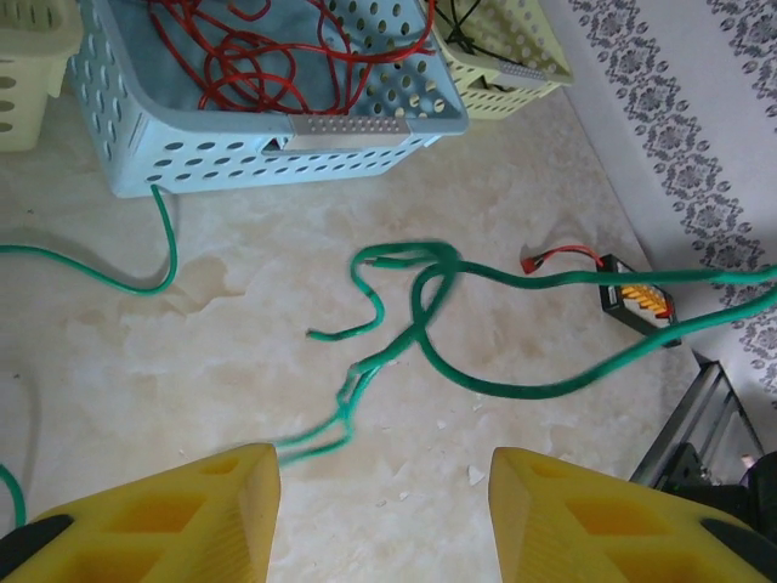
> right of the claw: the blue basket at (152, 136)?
Nope
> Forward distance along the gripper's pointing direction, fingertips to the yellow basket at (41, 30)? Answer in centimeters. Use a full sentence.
The forward offset of the yellow basket at (41, 30) from the gripper's fingertips along the gripper's pointing direction is 11.7cm.
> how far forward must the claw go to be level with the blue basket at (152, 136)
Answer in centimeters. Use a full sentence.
Measured along the approach axis, the fingertips are short of the blue basket at (152, 136) by 12.9cm.
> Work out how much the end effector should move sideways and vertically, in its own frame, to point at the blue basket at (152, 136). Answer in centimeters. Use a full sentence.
The alignment correction needed for the blue basket at (152, 136) in the gripper frame is 9.3cm left and 4.6cm up.
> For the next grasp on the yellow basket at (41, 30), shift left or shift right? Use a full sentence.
To bring the tool in line with the yellow basket at (41, 30), nudge it left.
